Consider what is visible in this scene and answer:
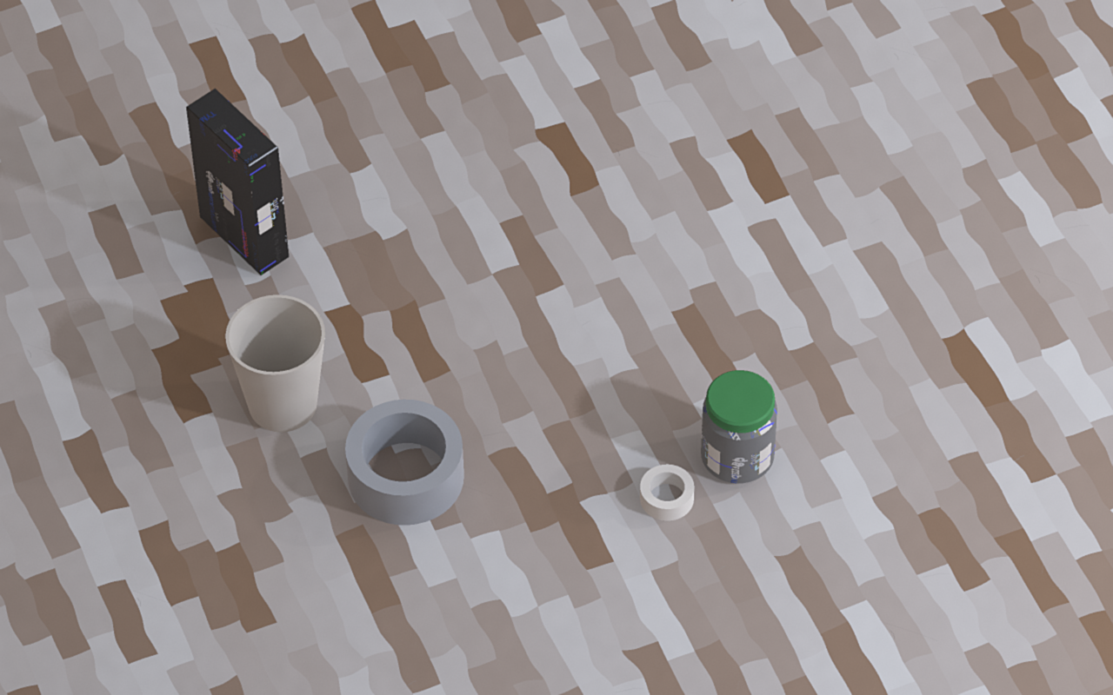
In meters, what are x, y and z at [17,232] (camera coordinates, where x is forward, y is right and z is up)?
(3.847, -0.514, 0.110)

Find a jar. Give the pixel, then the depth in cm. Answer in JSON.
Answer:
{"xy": [738, 426], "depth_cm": 359.5}

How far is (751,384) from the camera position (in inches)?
142.45

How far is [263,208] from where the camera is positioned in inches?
147.34

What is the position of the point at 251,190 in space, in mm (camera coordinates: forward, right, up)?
(3709, -280, 144)

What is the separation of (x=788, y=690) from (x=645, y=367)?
0.371 metres

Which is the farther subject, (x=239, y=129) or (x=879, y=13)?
(x=879, y=13)

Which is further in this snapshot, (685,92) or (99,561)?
(685,92)

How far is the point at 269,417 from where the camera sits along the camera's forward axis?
3.685m

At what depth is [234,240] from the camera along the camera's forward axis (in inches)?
150.24

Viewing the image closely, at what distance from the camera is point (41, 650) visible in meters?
3.569

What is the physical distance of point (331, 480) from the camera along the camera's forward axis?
3674mm

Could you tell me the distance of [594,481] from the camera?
12.046ft

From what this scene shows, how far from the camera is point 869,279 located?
3.806 metres

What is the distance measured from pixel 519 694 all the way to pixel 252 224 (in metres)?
0.534

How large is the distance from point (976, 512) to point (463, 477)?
46.7 cm

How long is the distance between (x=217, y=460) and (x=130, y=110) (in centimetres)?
42.9

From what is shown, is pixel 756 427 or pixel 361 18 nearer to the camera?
pixel 756 427
